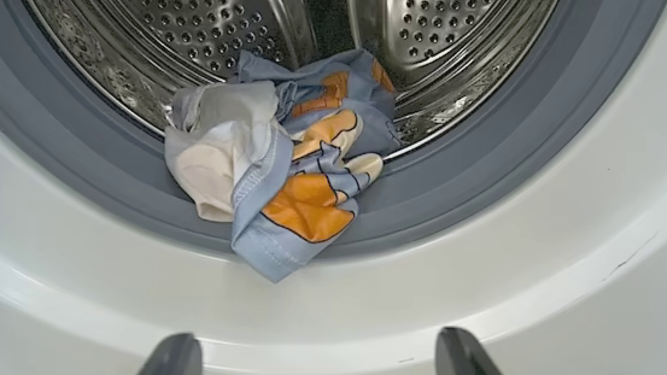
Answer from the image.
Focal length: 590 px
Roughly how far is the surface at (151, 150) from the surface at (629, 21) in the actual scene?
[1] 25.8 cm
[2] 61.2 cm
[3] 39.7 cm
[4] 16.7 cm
1
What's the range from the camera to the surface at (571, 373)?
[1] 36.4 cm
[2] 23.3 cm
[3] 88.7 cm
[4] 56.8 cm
1
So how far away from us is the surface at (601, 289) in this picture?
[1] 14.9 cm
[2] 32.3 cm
2
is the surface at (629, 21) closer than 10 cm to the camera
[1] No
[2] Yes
1
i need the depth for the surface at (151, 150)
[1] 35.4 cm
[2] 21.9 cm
1
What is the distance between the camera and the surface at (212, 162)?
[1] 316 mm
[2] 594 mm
1
